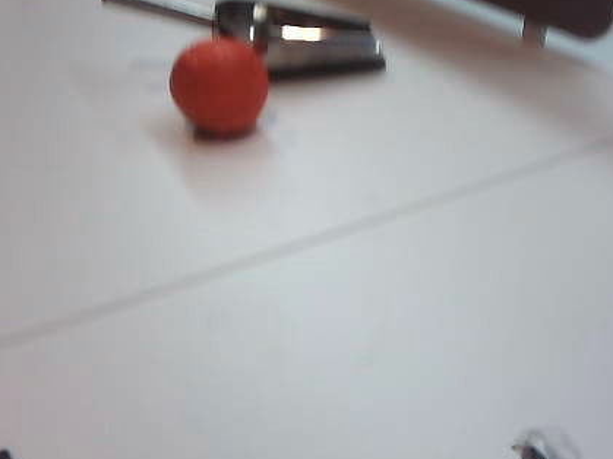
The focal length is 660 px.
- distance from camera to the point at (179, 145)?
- It's roughly 51.6 cm from the lens.
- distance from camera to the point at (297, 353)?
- It's roughly 33.0 cm from the lens.
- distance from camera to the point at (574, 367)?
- It's roughly 31.3 cm from the lens.
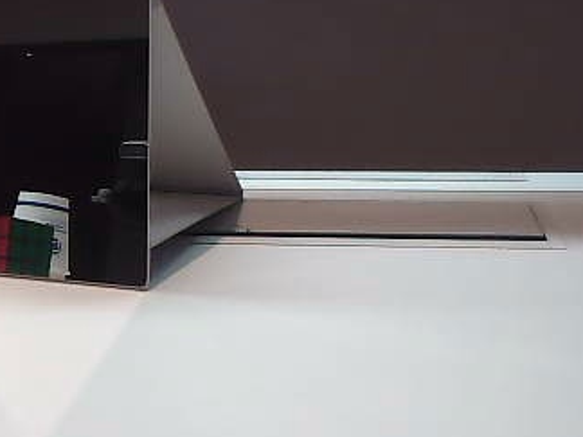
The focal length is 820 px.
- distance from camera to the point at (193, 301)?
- It's roughly 57.2 cm from the lens.
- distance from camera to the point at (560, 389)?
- It's roughly 45.2 cm from the lens.
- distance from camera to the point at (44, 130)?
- It's roughly 60.5 cm from the lens.
